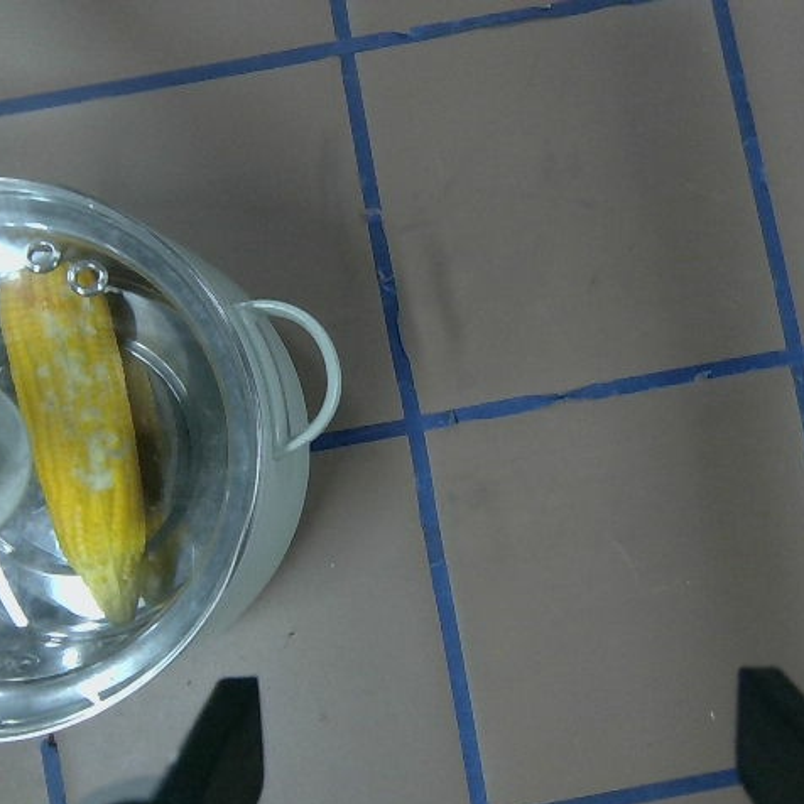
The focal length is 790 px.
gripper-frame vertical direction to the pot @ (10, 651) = down
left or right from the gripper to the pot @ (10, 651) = left
